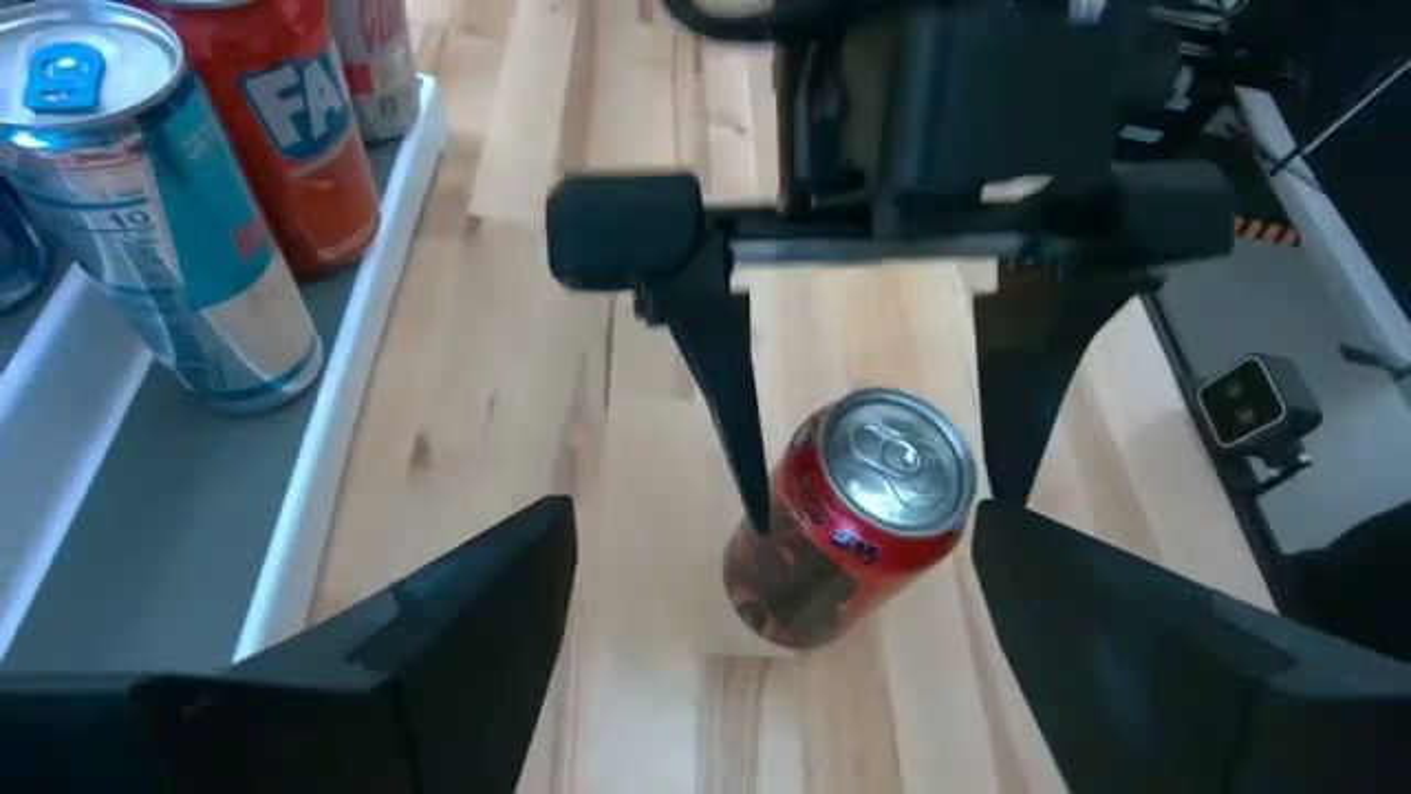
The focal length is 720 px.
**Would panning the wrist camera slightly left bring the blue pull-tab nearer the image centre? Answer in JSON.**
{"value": "yes"}

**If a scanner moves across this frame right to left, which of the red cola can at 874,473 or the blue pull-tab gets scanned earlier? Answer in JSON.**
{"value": "the red cola can"}

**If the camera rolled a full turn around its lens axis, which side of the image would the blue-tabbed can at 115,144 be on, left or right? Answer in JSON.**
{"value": "left"}

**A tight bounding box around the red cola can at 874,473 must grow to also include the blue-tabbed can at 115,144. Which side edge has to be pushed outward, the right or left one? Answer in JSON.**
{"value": "left"}

